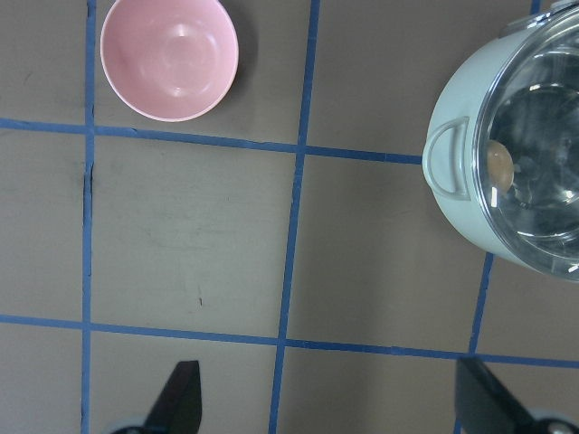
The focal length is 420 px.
[request] Suppose you drive the end effector forward by 200 mm. Would you still come up short of the lid at <526, 160>?
A. No B. Yes
[reply] B
[request] Is the fingertip distance to the pink bowl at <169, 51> shorter than 170 mm?
A. Yes B. No
[reply] B
[request] Where does the lid at <526, 160> sit laterally compared with the fingertips?
A. right: 238 mm B. left: 238 mm
[reply] A
